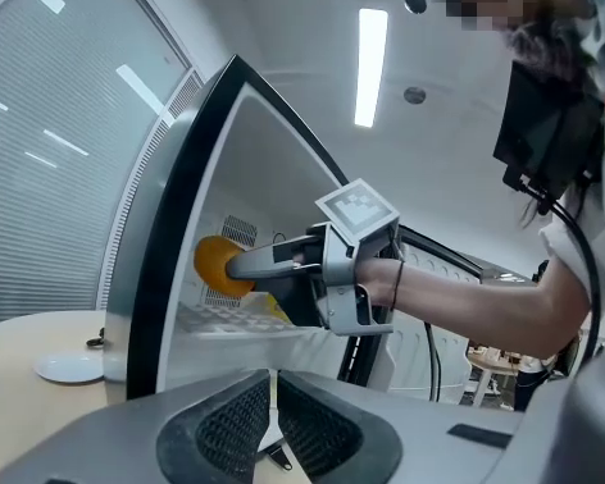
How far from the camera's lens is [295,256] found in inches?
7.73

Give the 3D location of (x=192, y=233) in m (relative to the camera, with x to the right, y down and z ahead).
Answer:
(-0.076, -0.008, 0.123)

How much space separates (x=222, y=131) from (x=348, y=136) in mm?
3753

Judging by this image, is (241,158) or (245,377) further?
(241,158)

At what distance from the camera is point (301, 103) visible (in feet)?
9.37

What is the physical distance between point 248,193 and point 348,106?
3.22 m

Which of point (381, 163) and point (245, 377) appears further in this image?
point (381, 163)

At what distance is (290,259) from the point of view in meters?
0.19

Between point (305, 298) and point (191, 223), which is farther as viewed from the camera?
point (305, 298)

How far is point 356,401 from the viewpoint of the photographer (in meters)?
0.06

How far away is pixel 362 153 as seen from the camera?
10.849 feet

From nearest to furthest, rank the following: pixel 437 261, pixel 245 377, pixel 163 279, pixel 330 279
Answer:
pixel 245 377 < pixel 163 279 < pixel 330 279 < pixel 437 261

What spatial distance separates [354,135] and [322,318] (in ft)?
12.31

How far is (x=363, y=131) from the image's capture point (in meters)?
3.16

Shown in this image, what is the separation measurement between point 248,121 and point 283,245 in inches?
5.49

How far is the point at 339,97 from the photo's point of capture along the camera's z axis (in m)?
2.61

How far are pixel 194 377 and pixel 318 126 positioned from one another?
12.557ft

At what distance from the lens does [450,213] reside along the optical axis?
296.1 centimetres

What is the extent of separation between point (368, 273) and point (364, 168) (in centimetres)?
352.9

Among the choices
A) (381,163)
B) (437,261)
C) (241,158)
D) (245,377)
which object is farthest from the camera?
(381,163)

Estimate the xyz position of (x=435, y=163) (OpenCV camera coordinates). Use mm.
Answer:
(2217, -1354, 2943)

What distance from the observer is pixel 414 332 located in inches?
16.58

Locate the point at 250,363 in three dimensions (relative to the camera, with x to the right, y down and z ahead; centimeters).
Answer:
(-12.7, 30.8, 42.0)
